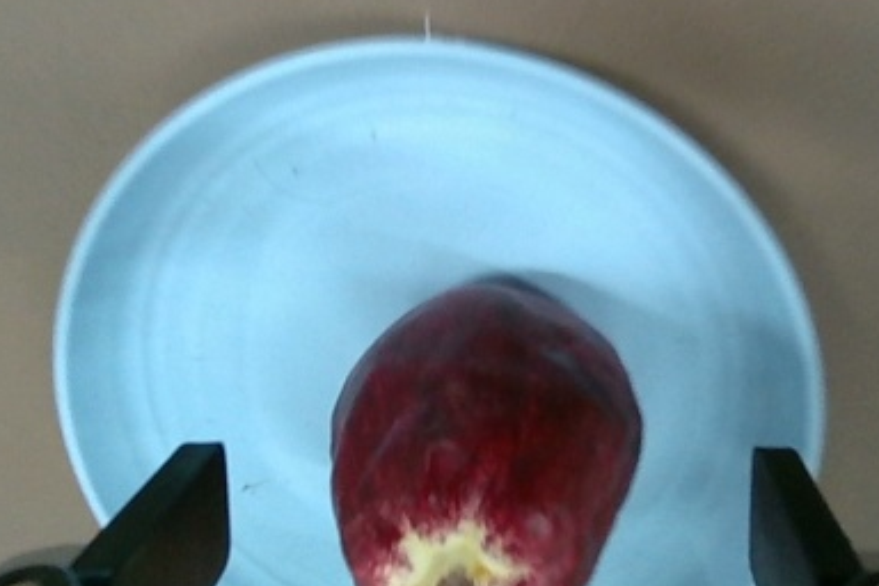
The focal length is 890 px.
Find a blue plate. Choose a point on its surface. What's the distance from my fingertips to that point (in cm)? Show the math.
Where the fingertips would meet: pixel (489, 498), depth ~ 16.4 cm
Blue plate: pixel (367, 175), depth ~ 23.1 cm
Ahead = object depth - fingertip depth = 23.1 - 16.4 = 6.7 cm
Right of the fingertips ~ -3.6 cm
Down from the fingertips ~ -5.9 cm
Straight-line distance = sqrt(ahead**2 + right**2 + down**2) = sqrt(6.7**2 + (-3.6)**2 + (-5.9)**2) = 9.6 cm
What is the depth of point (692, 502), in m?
0.246
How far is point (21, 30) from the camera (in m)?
0.232
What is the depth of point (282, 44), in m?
0.229
